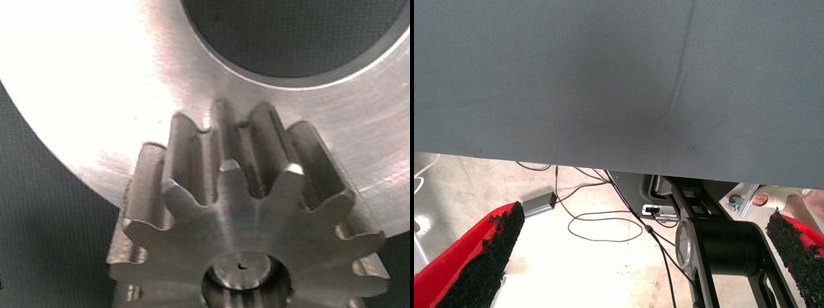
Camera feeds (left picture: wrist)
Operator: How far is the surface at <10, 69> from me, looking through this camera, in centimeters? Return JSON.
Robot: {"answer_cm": 9.6}
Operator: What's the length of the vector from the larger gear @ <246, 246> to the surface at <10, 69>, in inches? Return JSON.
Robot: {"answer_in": 2.4}
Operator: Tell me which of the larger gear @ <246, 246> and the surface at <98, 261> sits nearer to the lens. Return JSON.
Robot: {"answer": "larger gear @ <246, 246>"}
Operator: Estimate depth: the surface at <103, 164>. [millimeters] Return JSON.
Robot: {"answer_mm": 106}
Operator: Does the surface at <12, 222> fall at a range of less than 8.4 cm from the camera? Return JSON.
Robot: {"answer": false}
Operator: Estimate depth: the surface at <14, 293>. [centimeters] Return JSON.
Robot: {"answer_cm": 13.1}
